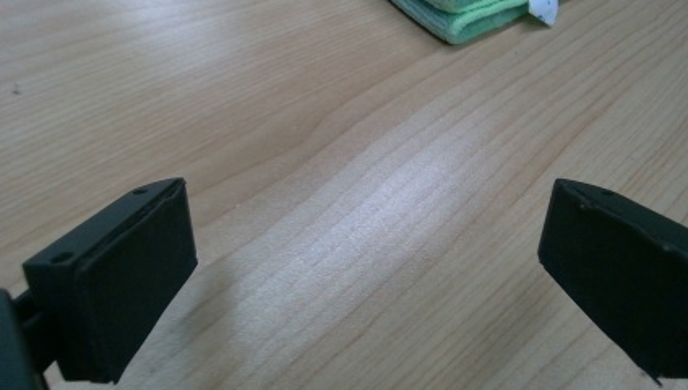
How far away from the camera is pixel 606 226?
6.9 cm

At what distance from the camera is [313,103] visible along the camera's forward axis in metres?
0.150

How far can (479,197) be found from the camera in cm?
13.3

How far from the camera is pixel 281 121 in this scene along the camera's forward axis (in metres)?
0.144

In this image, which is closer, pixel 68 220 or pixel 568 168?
pixel 68 220

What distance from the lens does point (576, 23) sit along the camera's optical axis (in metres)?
0.194

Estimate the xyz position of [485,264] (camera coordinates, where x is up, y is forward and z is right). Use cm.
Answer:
(-2.3, 12.0, 4.8)

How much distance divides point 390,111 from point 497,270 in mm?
76

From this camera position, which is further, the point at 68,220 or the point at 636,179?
the point at 636,179

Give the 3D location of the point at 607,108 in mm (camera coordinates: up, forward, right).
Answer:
(41, 162, 123)

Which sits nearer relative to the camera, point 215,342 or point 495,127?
point 215,342

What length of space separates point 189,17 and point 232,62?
0.040 meters

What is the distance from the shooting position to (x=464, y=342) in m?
0.107

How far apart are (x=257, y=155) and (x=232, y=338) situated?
0.215ft

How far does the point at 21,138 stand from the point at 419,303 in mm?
156

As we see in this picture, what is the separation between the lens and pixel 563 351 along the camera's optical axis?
10.7 cm

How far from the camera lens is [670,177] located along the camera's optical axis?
14.4 cm

